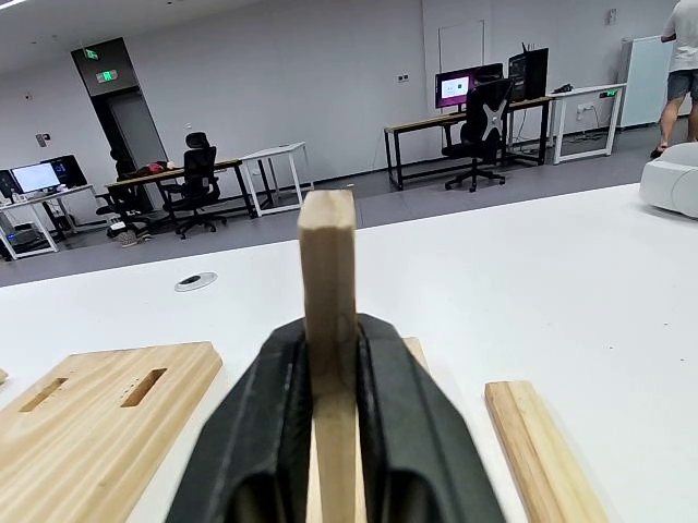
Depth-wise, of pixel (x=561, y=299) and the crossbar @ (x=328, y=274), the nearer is the crossbar @ (x=328, y=274).
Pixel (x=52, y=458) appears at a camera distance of 180 millimetres.
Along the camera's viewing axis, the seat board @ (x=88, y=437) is 189 millimetres out.
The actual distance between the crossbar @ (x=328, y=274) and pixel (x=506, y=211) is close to 457 millimetres.
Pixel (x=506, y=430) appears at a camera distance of 162 millimetres.
